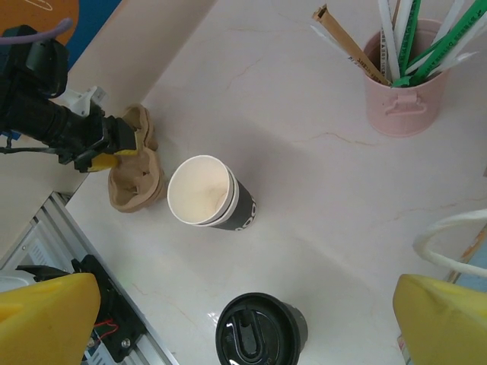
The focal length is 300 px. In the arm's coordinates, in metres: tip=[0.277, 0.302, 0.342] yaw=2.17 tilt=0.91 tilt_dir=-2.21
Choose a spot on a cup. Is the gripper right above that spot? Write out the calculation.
Cup: pixel (207, 197)
Spot straight below the gripper: (345, 296)
Error right in the picture ≈ -0.176 m
Error up in the picture ≈ 0.138 m
Picture right, in the arm's axes = (cos(yaw), sin(yaw)) = (cos(2.17), sin(2.17)) = (-0.564, 0.826)
Picture up, in the arm's axes = (-sin(yaw), cos(yaw)) = (-0.826, -0.564)
Move = error right × picture right + error up × picture up = -0.176 × (-0.564, 0.826) + 0.138 × (-0.826, -0.564) = (-0.015, -0.223) m
Target = tip + move = (0.277, 0.302) + (-0.015, -0.223) = (0.262, 0.079) m
Length of the move = √((-0.015)² + (-0.223)²) = 0.224 m
Lined up (within 0.02 m)? 0.224 ≥ 0.02, so no
